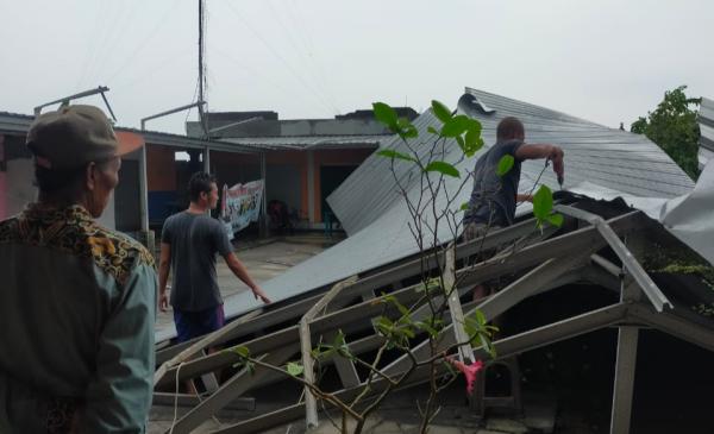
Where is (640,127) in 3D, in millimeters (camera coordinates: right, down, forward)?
(5533, -1740, 12617)

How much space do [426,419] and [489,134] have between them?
17.1 feet

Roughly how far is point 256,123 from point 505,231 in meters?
21.2

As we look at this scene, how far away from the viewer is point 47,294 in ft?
4.66

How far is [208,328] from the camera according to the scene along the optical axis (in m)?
4.20

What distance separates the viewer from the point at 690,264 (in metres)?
3.31

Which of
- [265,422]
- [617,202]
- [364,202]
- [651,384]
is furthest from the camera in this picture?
[364,202]

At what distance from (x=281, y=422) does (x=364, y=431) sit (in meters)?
1.16

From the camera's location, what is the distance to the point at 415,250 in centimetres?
410

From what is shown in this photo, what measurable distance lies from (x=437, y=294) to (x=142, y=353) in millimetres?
1960

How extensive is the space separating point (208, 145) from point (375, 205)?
24.9 ft

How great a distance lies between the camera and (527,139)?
7.21 meters

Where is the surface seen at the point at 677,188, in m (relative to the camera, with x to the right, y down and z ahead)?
(3.31, -0.29, 6.68)

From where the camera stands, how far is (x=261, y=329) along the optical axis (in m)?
4.25

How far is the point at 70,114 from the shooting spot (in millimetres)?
1478

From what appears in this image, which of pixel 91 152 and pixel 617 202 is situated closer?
pixel 91 152

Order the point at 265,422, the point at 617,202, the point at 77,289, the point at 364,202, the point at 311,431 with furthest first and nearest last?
1. the point at 364,202
2. the point at 617,202
3. the point at 265,422
4. the point at 311,431
5. the point at 77,289

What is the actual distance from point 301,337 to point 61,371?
152 cm

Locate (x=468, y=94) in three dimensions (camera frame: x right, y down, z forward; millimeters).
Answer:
(1439, -1585, 8367)

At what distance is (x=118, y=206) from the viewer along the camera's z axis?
45.0 feet

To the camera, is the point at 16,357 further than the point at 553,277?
No

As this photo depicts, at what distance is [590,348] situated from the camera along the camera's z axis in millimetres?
4859

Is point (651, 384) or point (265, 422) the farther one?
point (651, 384)
